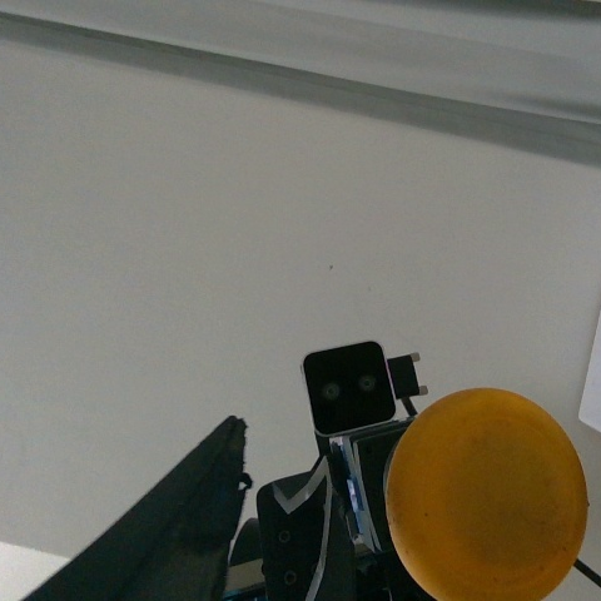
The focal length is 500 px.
The distance from the fingertips to the yellow cap located at (485, 495) is 2 centimetres.
